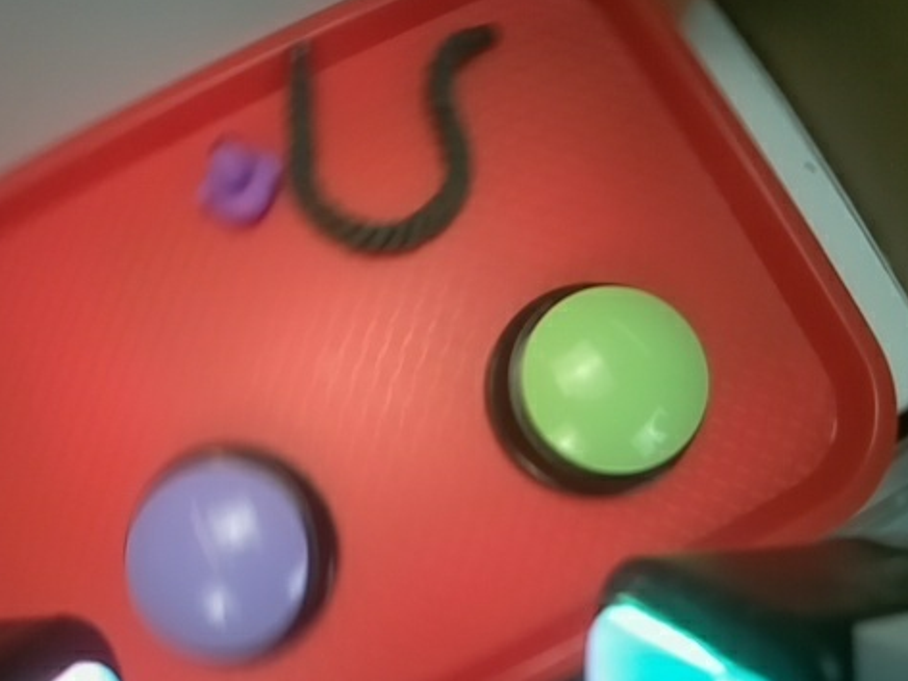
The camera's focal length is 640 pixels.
- Would the duck located at x=241, y=183 make it through a 1.7cm-wide passage? Yes or no?
= no
